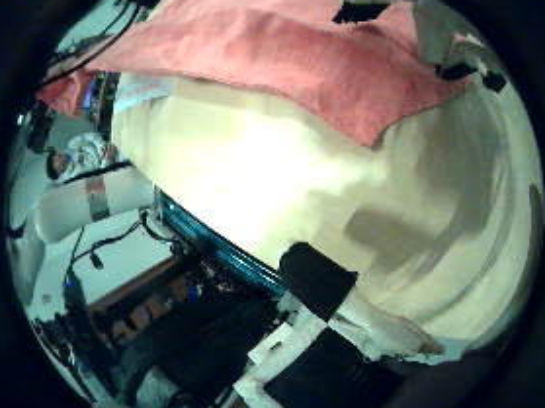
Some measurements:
how far away is the spot at pixel (391, 204) from the camera in this shot
Answer:
approximately 7.3 cm
What is the distance between the spot at pixel (186, 262) and the spot at pixel (268, 190), measured point to point?
Answer:
approximately 21.2 cm
Find the depth of the spot at pixel (137, 194).
Answer:
approximately 25.3 cm
